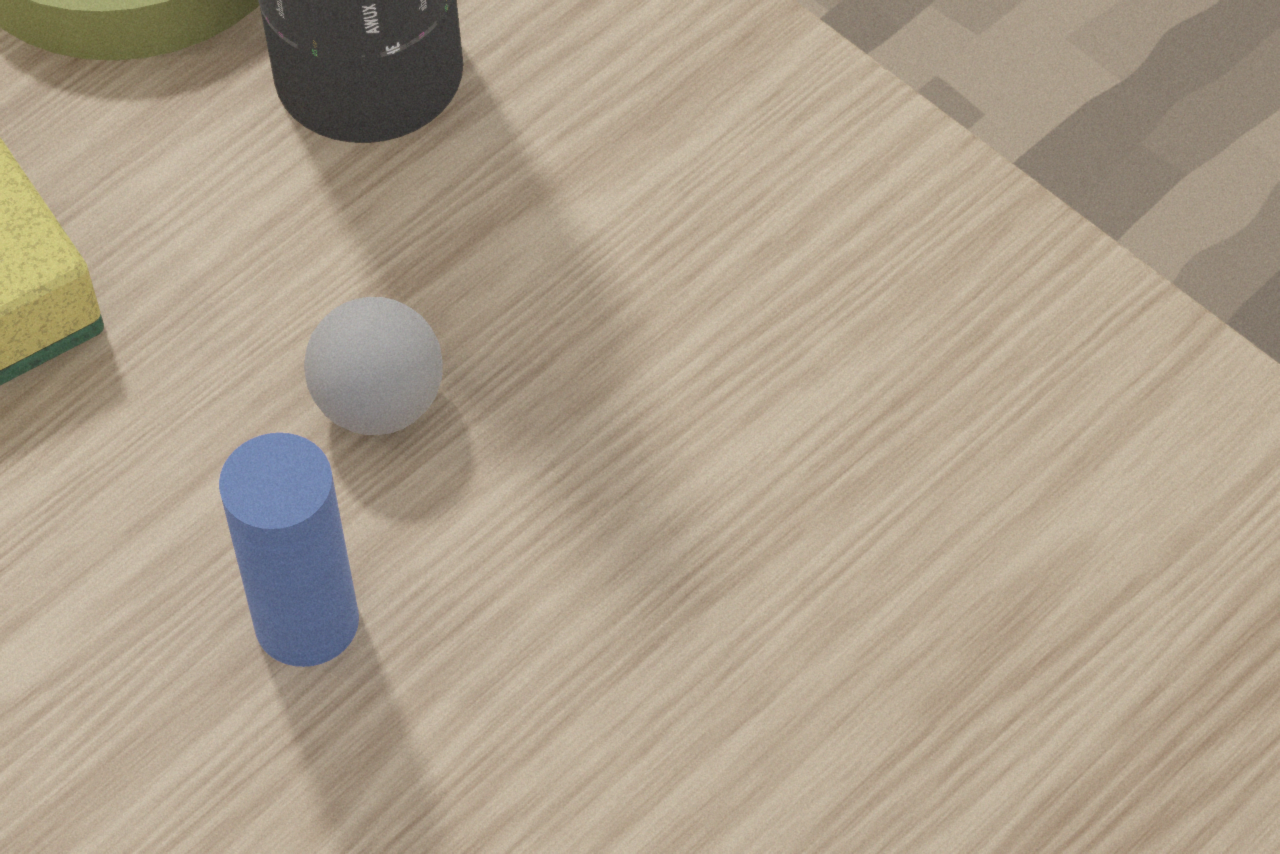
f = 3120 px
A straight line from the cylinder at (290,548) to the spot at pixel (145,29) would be twenty-three centimetres long.
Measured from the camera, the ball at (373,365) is eighty-eight centimetres away.
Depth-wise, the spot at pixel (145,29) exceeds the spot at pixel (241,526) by seventeen centimetres.
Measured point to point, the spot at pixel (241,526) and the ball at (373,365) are nine centimetres apart.
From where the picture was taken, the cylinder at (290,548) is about eighty-two centimetres away.
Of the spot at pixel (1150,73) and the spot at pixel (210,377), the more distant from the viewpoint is the spot at pixel (1150,73).
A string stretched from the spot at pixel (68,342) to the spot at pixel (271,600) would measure thirteen centimetres.
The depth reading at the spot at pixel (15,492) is ninety centimetres.
